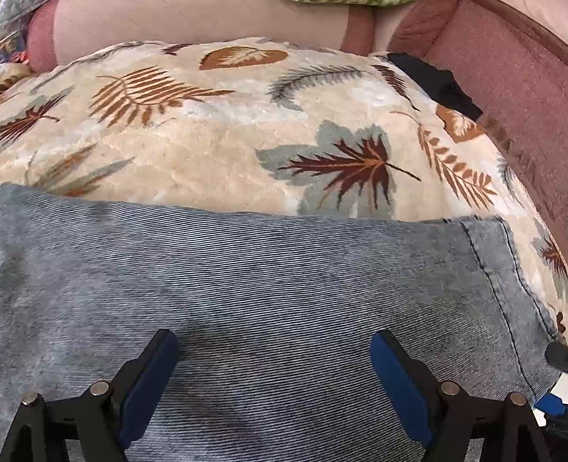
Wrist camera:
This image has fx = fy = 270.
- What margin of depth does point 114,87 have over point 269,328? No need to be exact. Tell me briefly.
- Approximately 12 centimetres.
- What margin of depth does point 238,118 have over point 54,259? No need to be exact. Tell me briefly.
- Approximately 12 centimetres.
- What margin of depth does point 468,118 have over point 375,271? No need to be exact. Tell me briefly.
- Approximately 23 centimetres.
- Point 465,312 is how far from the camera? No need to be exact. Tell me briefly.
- 15 centimetres.
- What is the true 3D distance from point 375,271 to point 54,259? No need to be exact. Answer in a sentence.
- They're about 19 centimetres apart.
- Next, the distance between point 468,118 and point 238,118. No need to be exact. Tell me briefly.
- Roughly 43 centimetres in a straight line.
